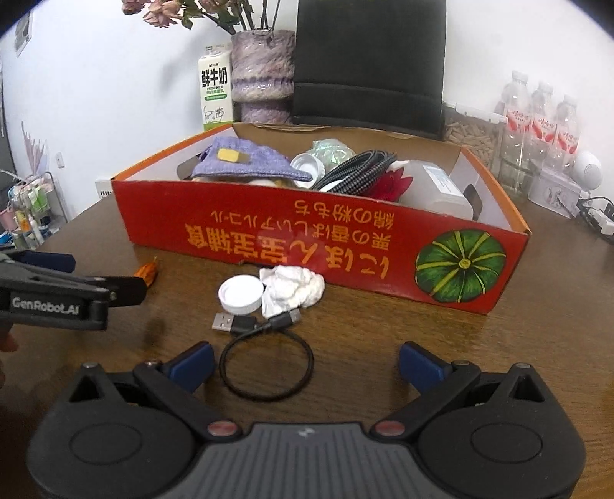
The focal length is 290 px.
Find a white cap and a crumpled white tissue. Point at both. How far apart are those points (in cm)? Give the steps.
White cap: pixel (241, 294), depth ≈ 18.4 cm
Crumpled white tissue: pixel (294, 288), depth ≈ 17.9 cm
Gap in the image plane ≈ 3.5 cm
Depth gap = 18.4 − 17.9 = 0.5 cm
Total distance = √(gap in the image plane² + depth gap²) = √(3.5² + 0.5²) = 3.5 cm
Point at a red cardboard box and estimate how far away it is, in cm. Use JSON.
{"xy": [307, 238], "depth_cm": 18.3}
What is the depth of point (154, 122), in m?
0.69
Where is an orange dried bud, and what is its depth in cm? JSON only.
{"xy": [148, 271], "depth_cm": 20.2}
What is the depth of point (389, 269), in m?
0.18
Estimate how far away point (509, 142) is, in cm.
35.2
